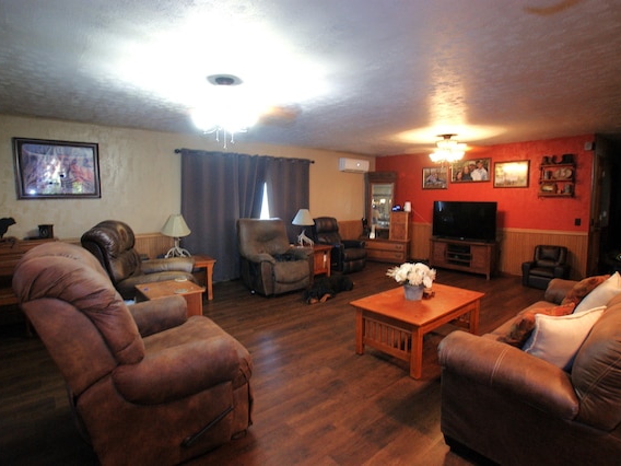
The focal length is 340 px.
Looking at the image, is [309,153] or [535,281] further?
[309,153]

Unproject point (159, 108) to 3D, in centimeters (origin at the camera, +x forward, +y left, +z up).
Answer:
(355, 158, 130)

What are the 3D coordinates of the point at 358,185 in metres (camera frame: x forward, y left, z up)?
(7.77, -1.06, 1.07)

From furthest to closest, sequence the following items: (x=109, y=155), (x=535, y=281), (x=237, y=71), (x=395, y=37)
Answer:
(x=535, y=281) → (x=109, y=155) → (x=237, y=71) → (x=395, y=37)

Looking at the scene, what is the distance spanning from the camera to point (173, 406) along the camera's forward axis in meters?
1.68

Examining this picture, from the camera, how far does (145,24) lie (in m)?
1.82

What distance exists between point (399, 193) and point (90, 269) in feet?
22.8

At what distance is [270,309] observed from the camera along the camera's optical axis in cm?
424

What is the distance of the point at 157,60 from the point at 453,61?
202 centimetres

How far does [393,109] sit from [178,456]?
3.50 m

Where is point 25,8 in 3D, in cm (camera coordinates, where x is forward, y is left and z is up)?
(165, 140, 111)

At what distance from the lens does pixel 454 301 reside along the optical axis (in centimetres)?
311

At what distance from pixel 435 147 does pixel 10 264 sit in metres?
6.32

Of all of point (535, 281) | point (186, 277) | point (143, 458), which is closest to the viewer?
point (143, 458)

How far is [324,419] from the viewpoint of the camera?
2162 millimetres

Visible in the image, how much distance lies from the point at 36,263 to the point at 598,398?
2391mm

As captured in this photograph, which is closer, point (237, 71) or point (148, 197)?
point (237, 71)

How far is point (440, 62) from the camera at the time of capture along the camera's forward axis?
242 centimetres

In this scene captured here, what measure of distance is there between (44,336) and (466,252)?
20.4 ft

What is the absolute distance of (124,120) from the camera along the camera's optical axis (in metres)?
4.08

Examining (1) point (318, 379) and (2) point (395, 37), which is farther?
(1) point (318, 379)

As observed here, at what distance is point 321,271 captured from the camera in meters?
5.88

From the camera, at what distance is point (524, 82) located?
2.80 meters
